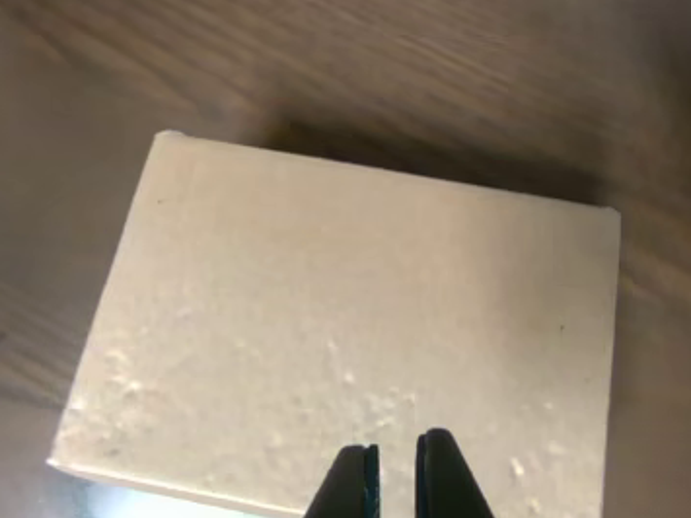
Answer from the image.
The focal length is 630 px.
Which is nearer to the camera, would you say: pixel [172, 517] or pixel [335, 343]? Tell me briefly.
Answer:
Looks like pixel [335, 343].
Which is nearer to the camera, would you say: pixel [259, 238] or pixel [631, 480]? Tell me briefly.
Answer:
Looks like pixel [259, 238].
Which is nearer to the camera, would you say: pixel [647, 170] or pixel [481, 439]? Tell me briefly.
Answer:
Looks like pixel [481, 439].
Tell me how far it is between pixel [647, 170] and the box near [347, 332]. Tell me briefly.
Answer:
Roughly 8 inches in a straight line.
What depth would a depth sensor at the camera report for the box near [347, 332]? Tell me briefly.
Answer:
I'd estimate 10 inches.
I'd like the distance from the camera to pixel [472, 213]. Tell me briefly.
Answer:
Roughly 10 inches from the viewpoint.
